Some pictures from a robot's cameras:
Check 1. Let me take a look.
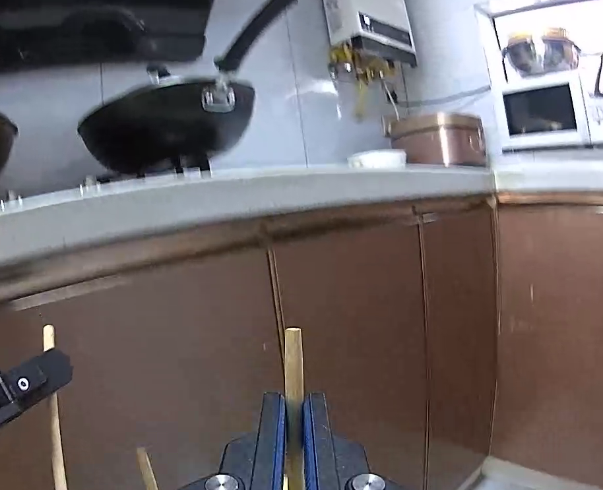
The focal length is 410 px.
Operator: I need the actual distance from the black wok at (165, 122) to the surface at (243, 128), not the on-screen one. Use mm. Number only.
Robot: 146
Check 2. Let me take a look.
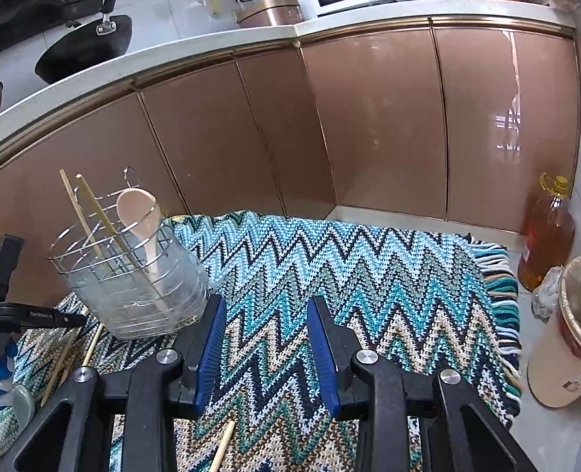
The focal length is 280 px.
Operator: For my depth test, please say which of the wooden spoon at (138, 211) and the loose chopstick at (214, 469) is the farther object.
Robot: wooden spoon
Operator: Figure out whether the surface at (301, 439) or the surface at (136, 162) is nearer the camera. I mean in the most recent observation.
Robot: surface at (301, 439)
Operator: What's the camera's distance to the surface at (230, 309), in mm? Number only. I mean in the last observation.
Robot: 293
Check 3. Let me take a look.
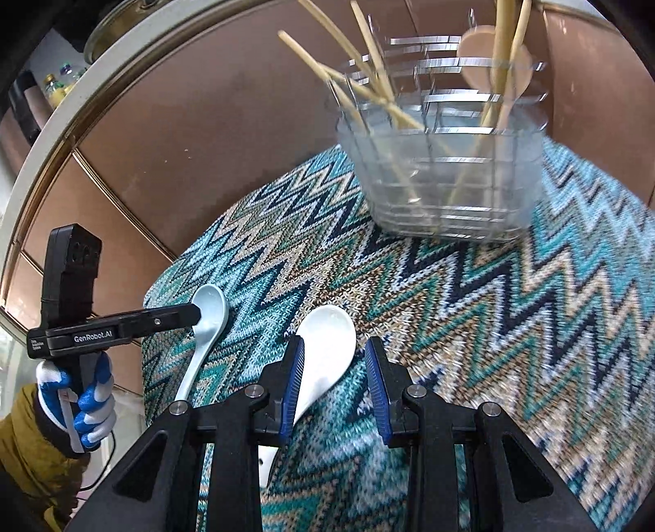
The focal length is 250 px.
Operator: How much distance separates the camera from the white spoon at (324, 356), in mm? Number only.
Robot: 154
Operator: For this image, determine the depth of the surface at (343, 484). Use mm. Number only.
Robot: 108
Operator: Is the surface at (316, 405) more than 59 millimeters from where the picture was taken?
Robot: yes
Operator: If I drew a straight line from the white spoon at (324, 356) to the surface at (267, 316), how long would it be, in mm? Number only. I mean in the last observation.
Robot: 70
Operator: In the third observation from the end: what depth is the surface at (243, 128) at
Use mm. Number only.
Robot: 673
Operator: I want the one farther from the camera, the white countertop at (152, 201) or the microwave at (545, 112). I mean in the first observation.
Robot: microwave
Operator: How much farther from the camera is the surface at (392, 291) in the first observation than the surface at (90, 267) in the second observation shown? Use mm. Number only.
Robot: 365
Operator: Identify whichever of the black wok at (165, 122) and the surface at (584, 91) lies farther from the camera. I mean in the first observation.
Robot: surface at (584, 91)
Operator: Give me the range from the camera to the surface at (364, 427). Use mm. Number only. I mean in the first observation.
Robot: 552
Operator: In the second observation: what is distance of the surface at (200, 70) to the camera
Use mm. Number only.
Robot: 547
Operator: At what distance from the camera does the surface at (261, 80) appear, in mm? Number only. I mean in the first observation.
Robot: 1125
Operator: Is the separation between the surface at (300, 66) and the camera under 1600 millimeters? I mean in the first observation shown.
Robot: yes
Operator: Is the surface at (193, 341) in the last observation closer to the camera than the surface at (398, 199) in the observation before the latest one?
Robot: yes
